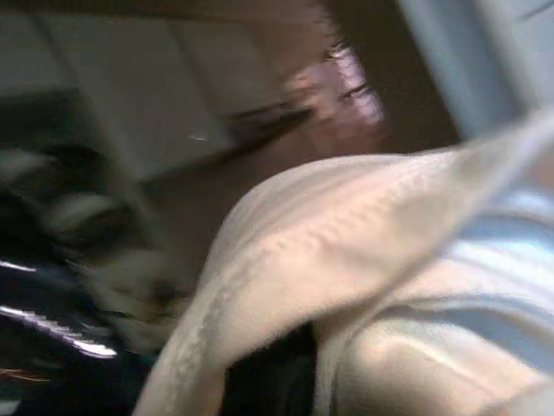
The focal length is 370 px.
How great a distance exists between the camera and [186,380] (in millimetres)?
70

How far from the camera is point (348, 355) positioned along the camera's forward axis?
6.6 cm

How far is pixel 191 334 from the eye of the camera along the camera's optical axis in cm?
6.6

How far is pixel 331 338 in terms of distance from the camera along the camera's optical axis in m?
0.067

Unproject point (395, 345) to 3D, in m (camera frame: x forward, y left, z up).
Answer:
(0.065, -0.021, -0.025)

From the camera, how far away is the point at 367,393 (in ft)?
0.216

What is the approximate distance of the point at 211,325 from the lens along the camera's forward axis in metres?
0.065

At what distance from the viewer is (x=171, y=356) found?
72mm

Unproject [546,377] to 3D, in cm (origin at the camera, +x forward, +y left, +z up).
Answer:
(6.4, -4.8, -3.0)

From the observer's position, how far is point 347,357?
0.066 meters

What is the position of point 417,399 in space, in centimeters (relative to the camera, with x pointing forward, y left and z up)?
(6.4, -2.5, -3.4)

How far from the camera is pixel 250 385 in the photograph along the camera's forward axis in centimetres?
6.3

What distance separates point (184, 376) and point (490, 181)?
7.1cm
